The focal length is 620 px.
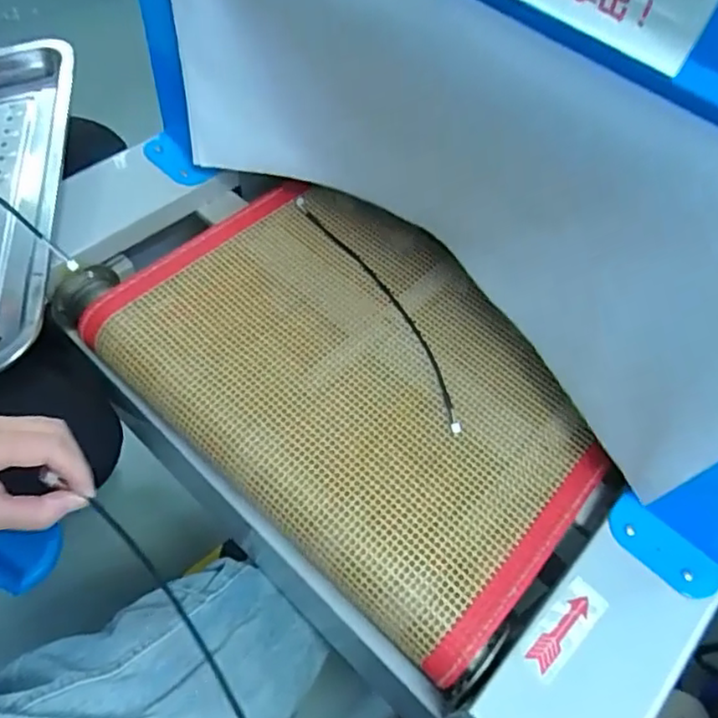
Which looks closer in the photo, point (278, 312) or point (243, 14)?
point (243, 14)

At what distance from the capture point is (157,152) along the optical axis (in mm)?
594

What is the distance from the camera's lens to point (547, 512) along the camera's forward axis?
44.6 centimetres

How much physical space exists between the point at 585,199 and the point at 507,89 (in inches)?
3.09

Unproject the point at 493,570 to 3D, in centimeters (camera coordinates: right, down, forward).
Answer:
(9.1, 14.3, 42.0)

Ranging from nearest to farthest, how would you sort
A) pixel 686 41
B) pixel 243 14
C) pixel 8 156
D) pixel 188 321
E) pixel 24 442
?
pixel 686 41, pixel 24 442, pixel 243 14, pixel 188 321, pixel 8 156

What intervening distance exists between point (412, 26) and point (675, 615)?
401 mm

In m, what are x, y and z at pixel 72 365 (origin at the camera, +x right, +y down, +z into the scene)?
(-0.267, 0.006, 0.580)

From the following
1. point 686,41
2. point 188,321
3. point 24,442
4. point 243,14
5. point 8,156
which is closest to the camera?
point 686,41

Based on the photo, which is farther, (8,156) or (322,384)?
(8,156)

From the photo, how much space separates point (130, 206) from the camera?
553 millimetres

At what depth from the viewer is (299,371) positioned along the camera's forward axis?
50.0 cm

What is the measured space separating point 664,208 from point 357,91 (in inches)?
9.01

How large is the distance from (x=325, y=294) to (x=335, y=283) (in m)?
0.017

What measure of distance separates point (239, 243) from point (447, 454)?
26.4cm

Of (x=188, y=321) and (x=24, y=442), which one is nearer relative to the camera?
(x=24, y=442)

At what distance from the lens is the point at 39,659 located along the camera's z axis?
0.490 metres

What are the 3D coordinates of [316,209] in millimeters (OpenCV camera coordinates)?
(-40, -142, 590)

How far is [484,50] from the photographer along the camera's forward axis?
33.6 cm

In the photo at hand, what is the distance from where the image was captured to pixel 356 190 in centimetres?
53.9

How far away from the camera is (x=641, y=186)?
0.324 meters

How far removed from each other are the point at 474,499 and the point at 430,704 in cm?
14.2

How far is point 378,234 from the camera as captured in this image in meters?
0.576
